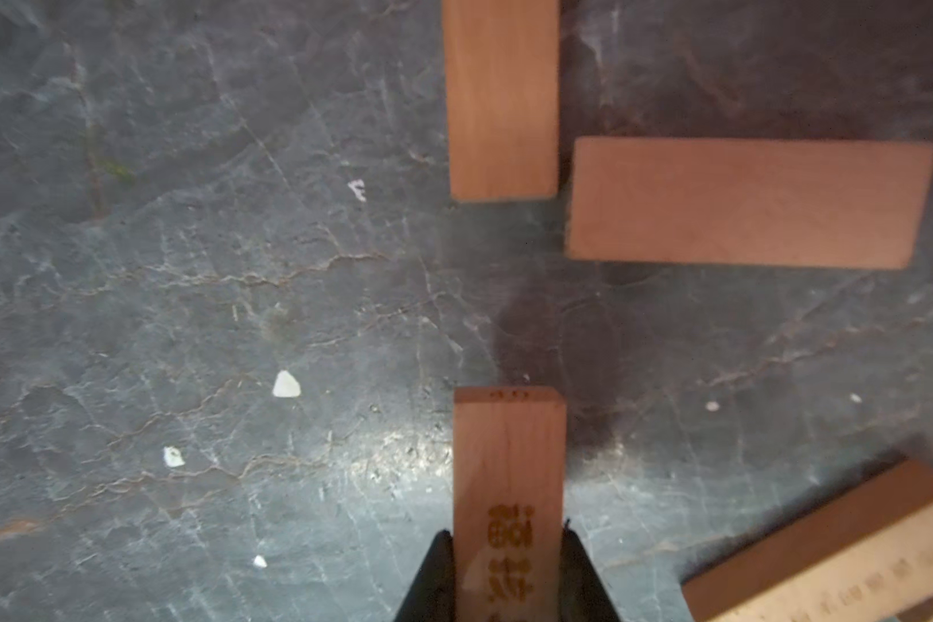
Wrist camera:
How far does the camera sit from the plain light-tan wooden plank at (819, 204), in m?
The camera is 0.085 m from the plain light-tan wooden plank at (819, 204).
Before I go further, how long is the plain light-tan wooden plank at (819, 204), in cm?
close to 7.6 cm
